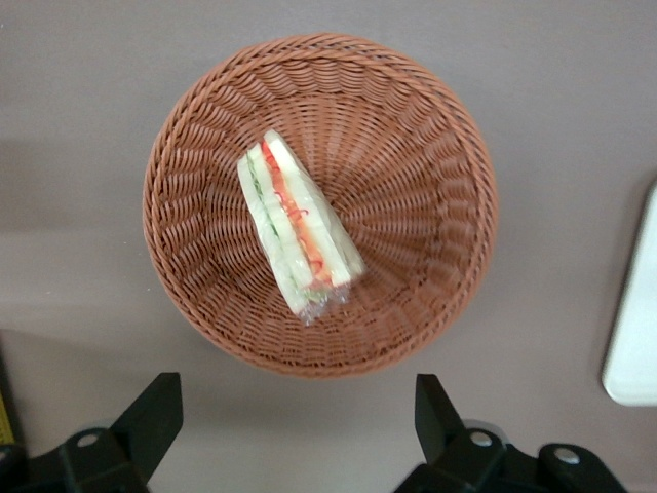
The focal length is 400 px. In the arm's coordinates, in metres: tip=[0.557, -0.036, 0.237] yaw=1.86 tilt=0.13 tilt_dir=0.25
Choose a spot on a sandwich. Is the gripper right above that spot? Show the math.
Sandwich: at (296, 235)
Spot straight below the gripper: (312, 283)
Offset right in the image ≈ -0.012 m
Offset up in the image ≈ 0.027 m
Image right, in the arm's axes = (cos(yaw), sin(yaw)) = (cos(1.86), sin(1.86)) = (-0.285, 0.958)
Image up, in the arm's axes = (-sin(yaw), cos(yaw)) = (-0.958, -0.285)
Move = offset right · image right + offset up · image up = -0.012 · (-0.285, 0.958) + 0.027 · (-0.958, -0.285) = (-0.022, -0.019) m
Goal = tip + move = (0.557, -0.036) + (-0.022, -0.019) = (0.535, -0.055) m
Length of the move = √((-0.022)² + (-0.019)²) = 0.029 m
Lined up (within 0.02 m)? 0.029 ≥ 0.02, so no
